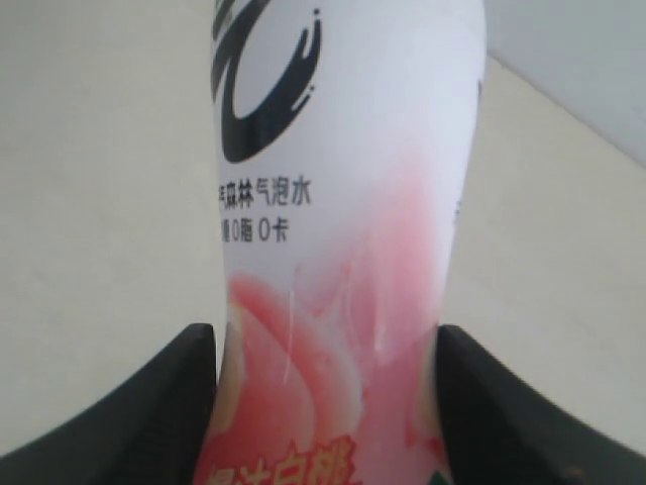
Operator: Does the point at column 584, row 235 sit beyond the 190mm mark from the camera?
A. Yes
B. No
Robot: A
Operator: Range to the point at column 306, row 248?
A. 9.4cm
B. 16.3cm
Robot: A
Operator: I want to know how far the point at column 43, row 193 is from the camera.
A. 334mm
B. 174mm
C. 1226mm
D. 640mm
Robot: A
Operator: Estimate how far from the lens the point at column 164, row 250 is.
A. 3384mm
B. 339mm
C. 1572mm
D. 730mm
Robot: B
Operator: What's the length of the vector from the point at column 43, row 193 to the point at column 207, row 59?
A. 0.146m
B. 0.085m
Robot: A
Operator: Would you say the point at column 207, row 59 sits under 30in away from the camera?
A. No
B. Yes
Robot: B
